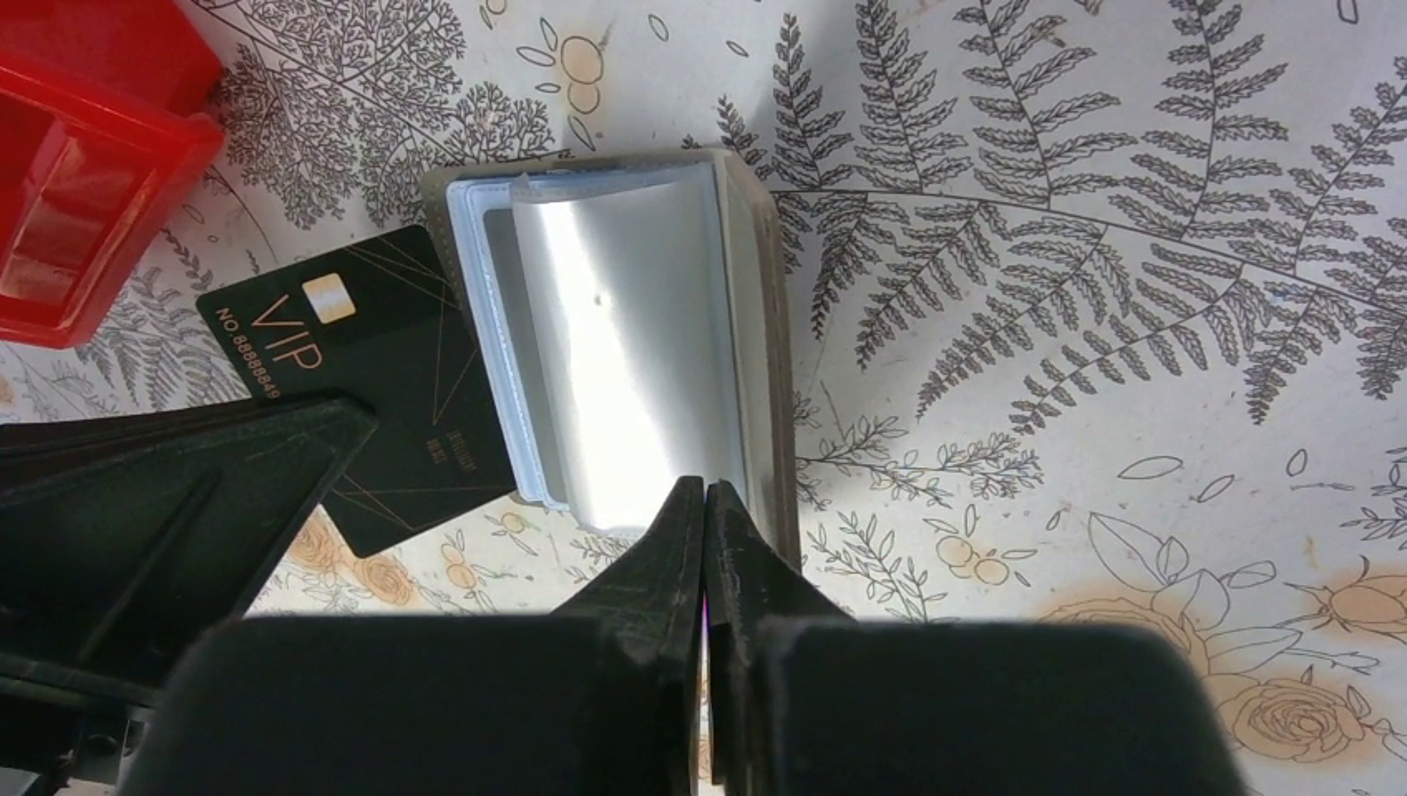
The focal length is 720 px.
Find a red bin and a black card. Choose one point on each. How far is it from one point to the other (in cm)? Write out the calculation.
Red bin: pixel (110, 67), depth: about 16.8 cm
Black card: pixel (344, 324), depth: about 17.7 cm
Difference in the image plane: about 7.9 cm
Depth difference = 17.7 - 16.8 = 0.9 cm
Total distance = sqrt(difference in the image plane^2 + depth difference^2) = sqrt(7.9^2 + 0.9^2) = 8.0 cm
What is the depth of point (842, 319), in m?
0.168
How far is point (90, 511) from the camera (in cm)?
15.8
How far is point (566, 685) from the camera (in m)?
0.032
